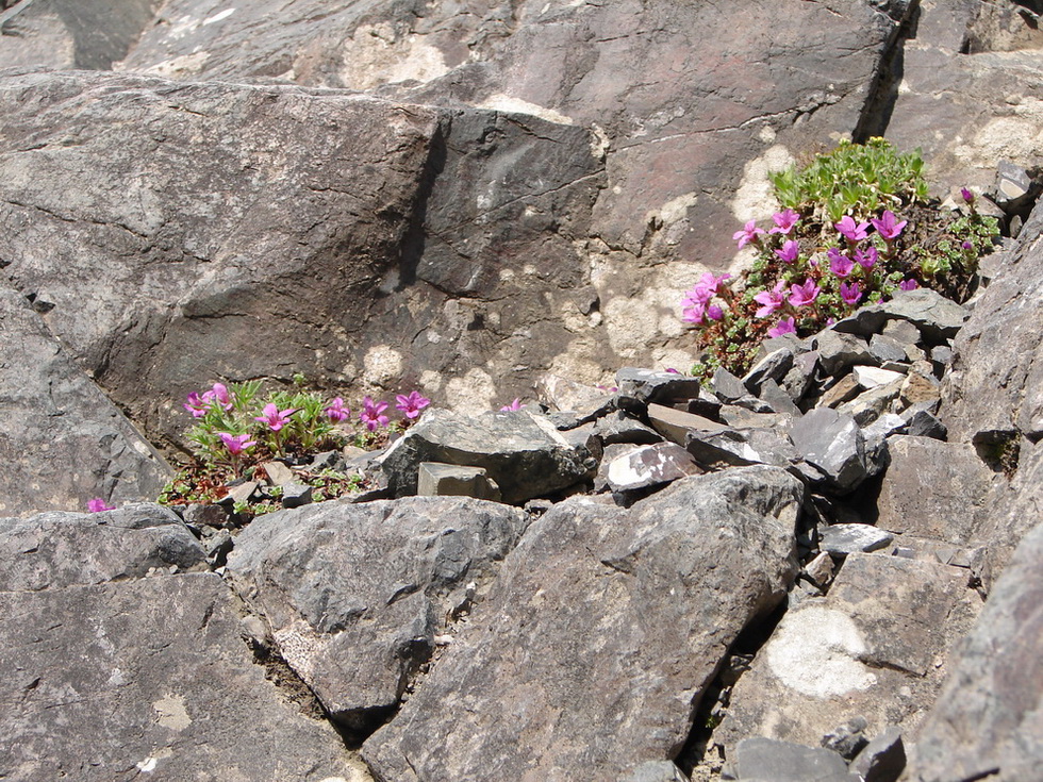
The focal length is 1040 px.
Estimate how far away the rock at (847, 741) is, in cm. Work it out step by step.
Edge pixels: (823, 747), (866, 720)
Physical size ≈ 11.8 cm
Size in the image = √((866 − 823)² + (747 − 720)²) = 51 px
Distance = focal length × physical size / size in the image = 1040 × 11.8 / 51 = 240.6 cm
